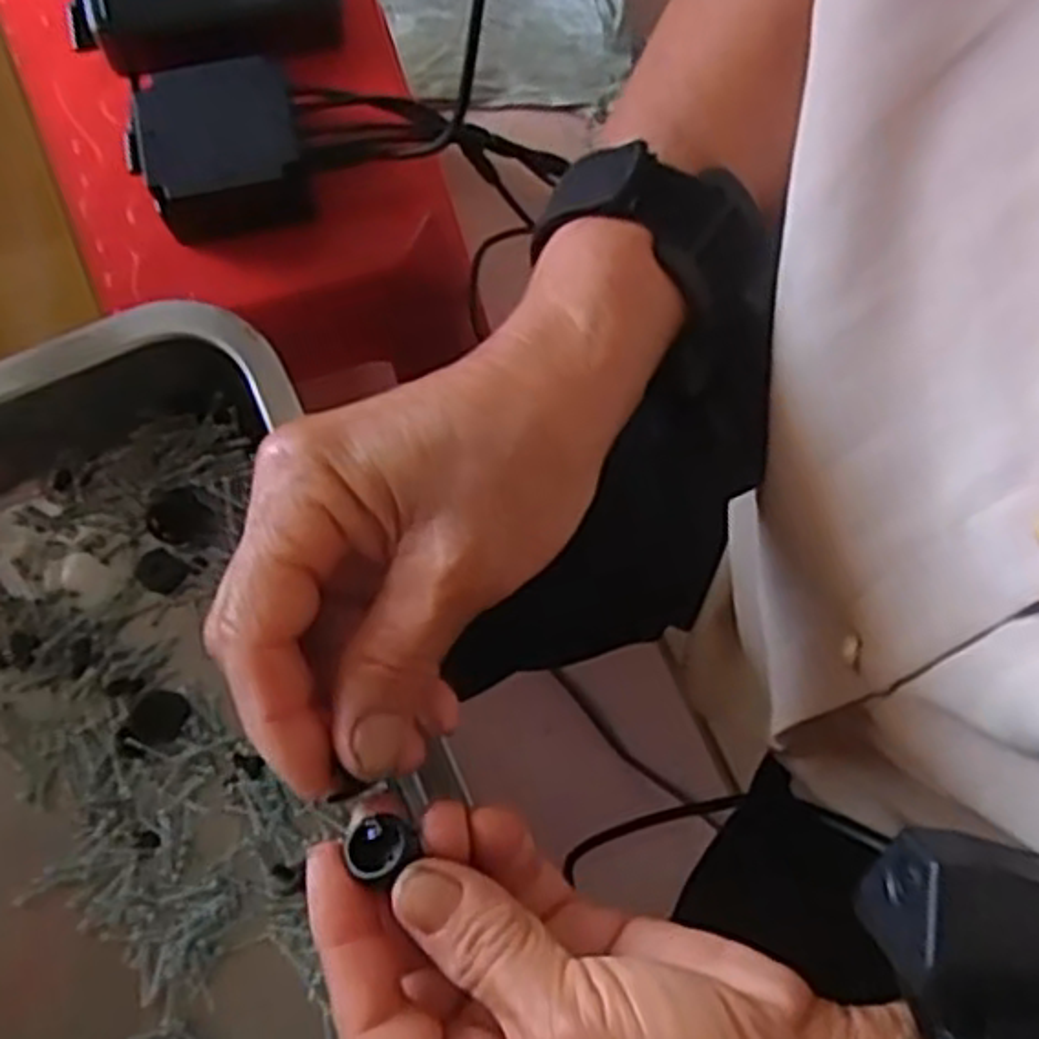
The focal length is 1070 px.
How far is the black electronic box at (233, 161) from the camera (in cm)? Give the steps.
Endpoints: (197, 65), (236, 236)
Real size ≈ 9.3 cm
Apparent size = sqrt((236 - 197)^2 + (236 - 65)^2) = 175 px
Distance from the camera = focal length * real size / apparent size = 1070 * 9.3 / 175 = 56.9 cm
